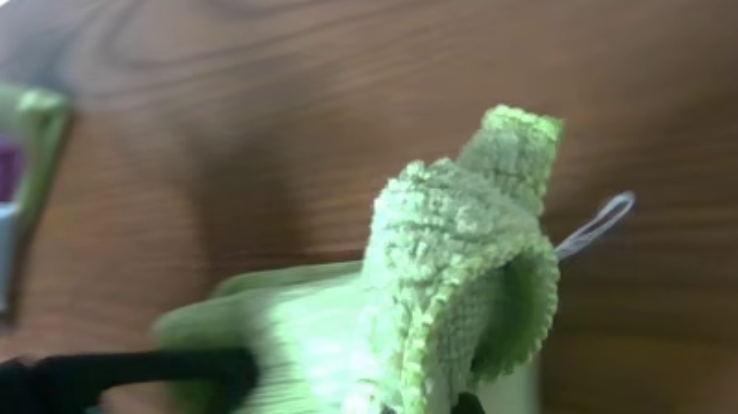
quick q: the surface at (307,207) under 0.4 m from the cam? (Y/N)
Y.

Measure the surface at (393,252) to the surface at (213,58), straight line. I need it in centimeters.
I'd say 27.2 cm.

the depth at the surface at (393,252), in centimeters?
Somewhere near 9.7 cm.

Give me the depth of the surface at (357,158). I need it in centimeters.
Roughly 25.6 cm.

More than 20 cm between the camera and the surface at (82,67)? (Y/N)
Y.

